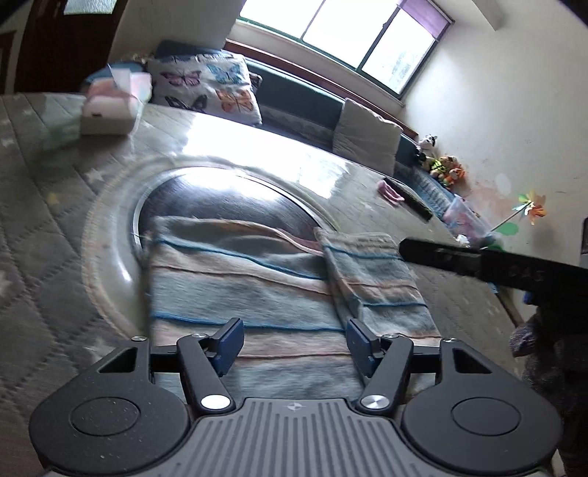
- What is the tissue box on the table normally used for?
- It is normally used to hold and dispense paper tissues.
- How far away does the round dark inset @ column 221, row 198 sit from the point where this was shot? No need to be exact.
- 303 millimeters
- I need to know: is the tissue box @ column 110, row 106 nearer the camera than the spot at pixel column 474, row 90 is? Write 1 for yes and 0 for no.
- 1
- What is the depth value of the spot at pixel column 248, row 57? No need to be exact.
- 1610 millimeters
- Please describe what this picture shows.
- A striped cloth lies partly folded on a table with a round dark inset, with a black gripper in the foreground and cushions on a seat beneath a window in the background.
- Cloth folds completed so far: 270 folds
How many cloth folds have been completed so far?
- 270 folds
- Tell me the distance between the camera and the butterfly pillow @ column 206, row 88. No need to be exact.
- 1160 millimeters
